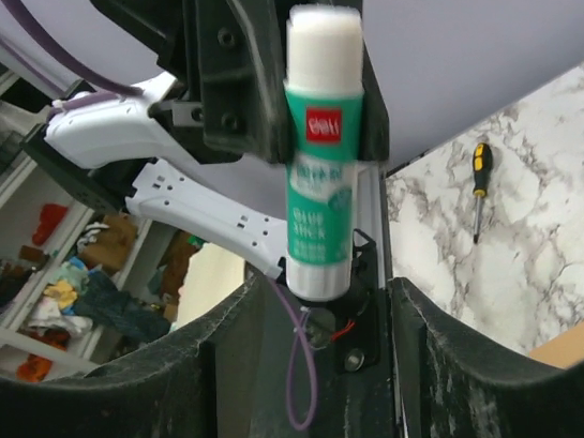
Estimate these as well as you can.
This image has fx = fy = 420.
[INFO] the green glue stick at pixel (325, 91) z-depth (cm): 9.5
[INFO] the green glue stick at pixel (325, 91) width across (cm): 1.6
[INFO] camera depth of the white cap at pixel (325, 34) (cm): 8.9
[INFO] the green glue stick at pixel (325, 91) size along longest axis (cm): 7.7
